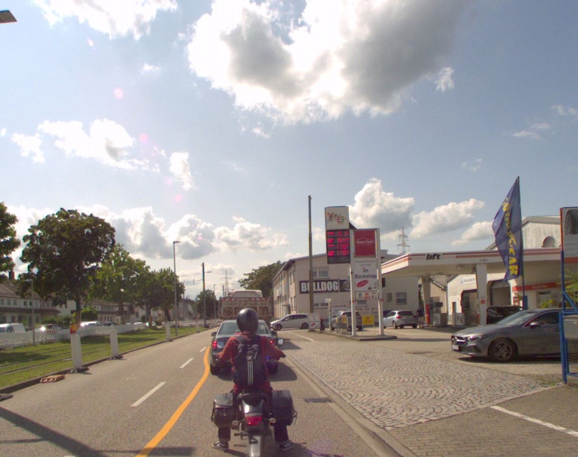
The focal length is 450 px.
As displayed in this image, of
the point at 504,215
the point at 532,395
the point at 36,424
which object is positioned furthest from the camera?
the point at 504,215

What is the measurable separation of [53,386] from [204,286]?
59.2m

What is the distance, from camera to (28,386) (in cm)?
1043

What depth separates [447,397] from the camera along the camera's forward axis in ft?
24.9

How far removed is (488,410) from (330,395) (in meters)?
2.85

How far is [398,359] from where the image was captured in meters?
13.4

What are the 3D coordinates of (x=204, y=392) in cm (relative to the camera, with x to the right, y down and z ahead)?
(-174, 328, 865)

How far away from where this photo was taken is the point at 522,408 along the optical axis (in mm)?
6536

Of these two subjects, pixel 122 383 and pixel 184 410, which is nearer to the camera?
pixel 184 410

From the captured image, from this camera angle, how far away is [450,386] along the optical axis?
333 inches

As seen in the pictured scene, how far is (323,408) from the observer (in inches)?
281

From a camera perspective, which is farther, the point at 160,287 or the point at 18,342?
the point at 160,287

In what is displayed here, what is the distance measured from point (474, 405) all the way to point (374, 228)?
2015 cm

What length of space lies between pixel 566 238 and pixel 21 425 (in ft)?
32.3

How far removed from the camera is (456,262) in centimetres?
2972

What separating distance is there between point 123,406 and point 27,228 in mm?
38237

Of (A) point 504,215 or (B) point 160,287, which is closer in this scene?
(A) point 504,215

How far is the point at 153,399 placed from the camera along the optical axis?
8.02 metres

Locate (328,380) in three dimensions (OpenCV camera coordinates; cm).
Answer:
(88, 341, 1000)

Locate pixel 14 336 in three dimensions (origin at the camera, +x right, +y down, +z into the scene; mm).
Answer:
(-17818, 6686, 26839)

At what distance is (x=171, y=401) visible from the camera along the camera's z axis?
305 inches

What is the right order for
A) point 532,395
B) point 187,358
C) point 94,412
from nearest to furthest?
point 94,412 → point 532,395 → point 187,358

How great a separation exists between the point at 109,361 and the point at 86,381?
6.02 metres
